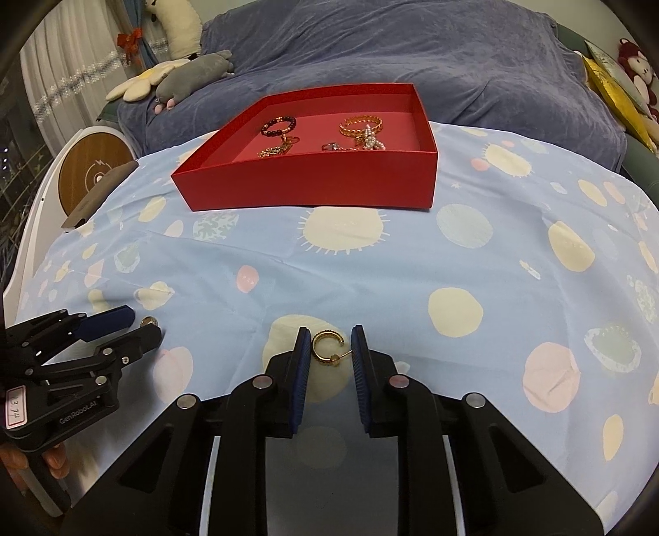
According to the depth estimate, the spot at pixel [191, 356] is 5.4 inches from the camera.
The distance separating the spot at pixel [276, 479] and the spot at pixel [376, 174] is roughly 7.8 inches.
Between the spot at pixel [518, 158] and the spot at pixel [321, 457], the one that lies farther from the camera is the spot at pixel [518, 158].
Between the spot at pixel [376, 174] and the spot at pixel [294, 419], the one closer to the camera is the spot at pixel [294, 419].
